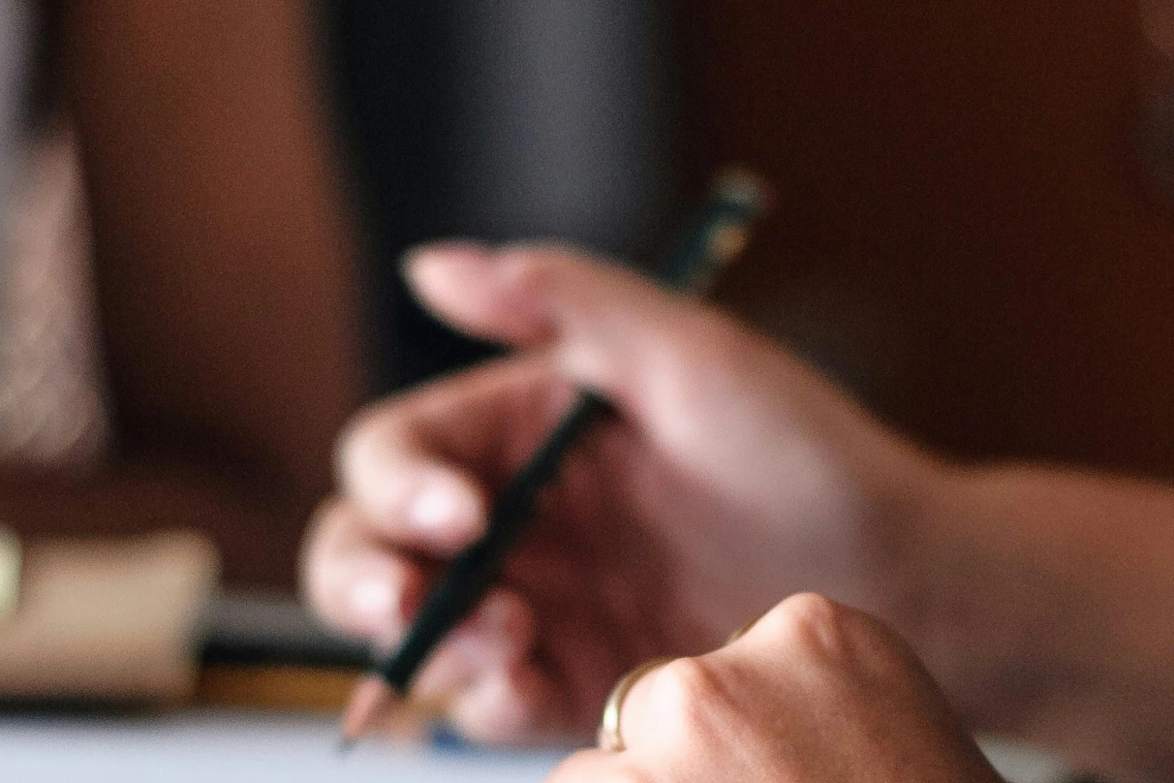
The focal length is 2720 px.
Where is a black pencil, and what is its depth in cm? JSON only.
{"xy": [545, 463], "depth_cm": 66.0}
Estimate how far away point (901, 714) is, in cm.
47.2
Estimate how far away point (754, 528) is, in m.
0.665
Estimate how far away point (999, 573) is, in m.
0.646
